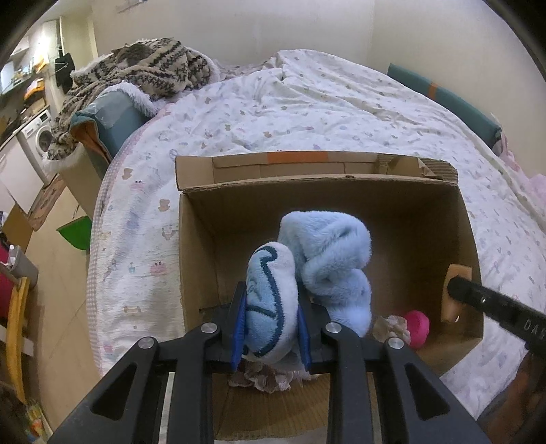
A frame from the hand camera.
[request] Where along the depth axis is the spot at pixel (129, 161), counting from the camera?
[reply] 31.1 centimetres
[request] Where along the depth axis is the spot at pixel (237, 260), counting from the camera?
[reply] 22.7 centimetres
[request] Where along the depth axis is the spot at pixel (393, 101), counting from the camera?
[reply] 74.3 centimetres
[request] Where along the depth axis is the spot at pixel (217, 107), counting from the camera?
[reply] 57.3 centimetres
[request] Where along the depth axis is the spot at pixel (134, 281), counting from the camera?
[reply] 22.6 centimetres
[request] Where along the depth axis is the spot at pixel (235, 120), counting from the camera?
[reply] 54.9 centimetres
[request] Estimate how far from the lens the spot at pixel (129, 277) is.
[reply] 22.7 centimetres
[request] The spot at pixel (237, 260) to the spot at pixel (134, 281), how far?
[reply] 14.4 centimetres
